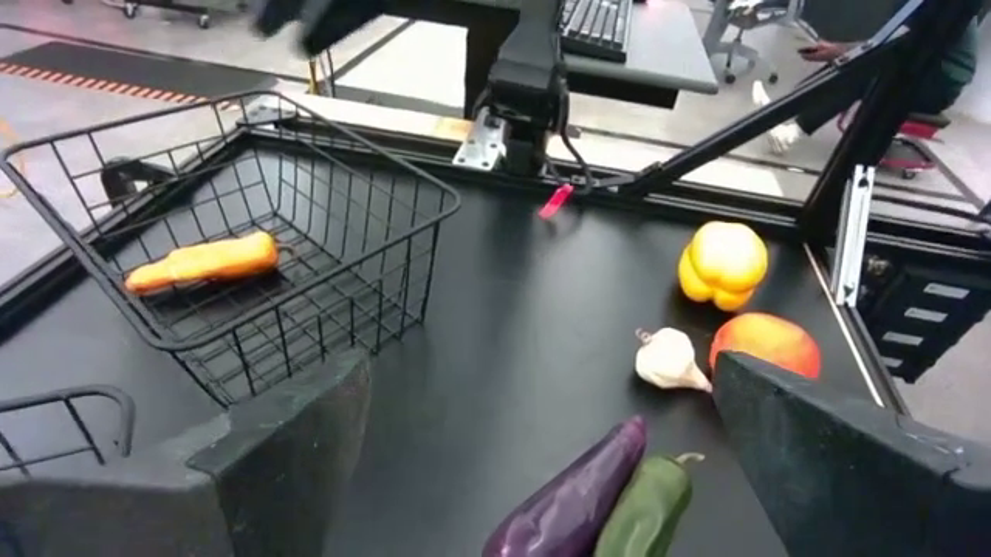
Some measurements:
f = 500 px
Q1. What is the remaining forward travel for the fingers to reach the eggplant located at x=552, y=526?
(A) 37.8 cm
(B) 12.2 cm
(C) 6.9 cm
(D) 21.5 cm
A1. B

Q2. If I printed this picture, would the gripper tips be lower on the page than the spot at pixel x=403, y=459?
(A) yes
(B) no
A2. B

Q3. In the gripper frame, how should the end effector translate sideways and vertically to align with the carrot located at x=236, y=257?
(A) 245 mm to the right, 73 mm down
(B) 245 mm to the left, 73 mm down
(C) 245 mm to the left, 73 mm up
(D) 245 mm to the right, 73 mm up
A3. B

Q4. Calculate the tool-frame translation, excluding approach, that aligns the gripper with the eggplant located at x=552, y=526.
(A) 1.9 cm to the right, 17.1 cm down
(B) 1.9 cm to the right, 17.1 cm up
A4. A

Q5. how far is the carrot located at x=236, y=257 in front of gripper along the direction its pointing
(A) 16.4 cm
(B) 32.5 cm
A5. B

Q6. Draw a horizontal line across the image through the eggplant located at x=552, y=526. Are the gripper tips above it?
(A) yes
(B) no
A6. A

